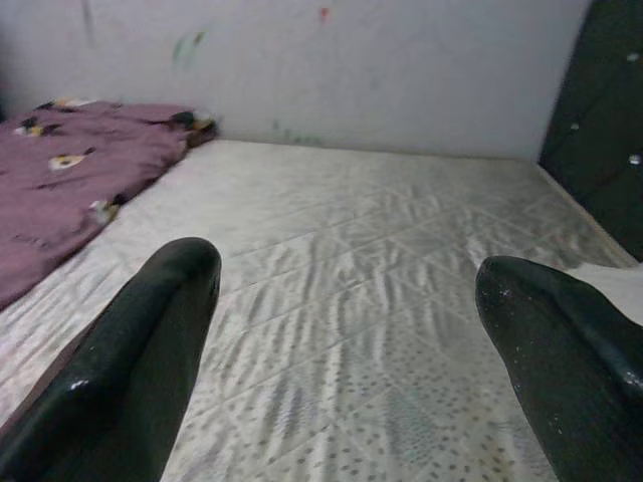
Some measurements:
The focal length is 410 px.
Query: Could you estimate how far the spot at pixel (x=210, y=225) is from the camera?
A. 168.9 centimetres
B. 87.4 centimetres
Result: B.
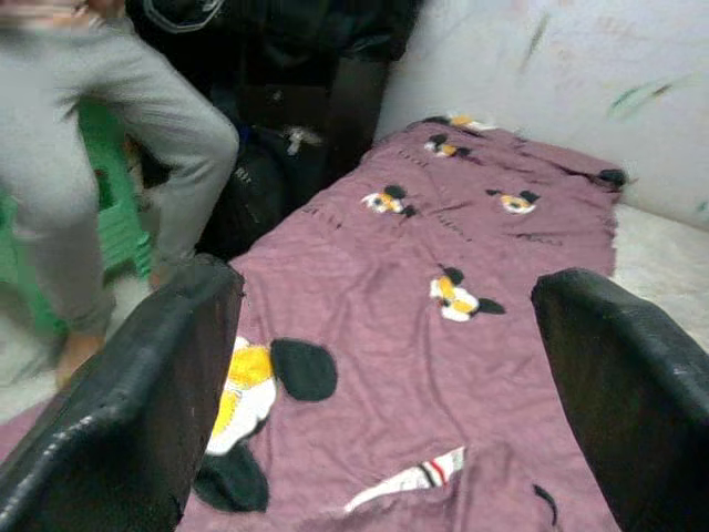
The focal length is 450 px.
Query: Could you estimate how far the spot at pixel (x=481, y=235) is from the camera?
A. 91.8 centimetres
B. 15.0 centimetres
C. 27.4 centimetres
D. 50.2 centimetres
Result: A.
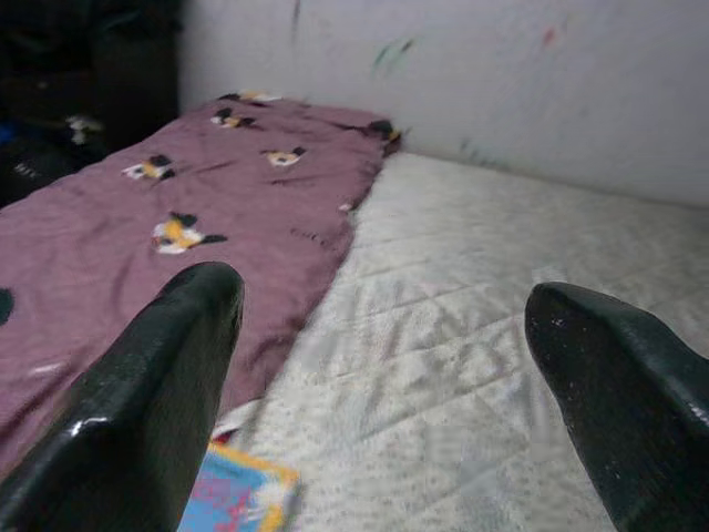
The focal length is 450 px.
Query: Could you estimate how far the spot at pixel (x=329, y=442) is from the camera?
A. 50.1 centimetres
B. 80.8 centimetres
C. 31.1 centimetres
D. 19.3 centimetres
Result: A.
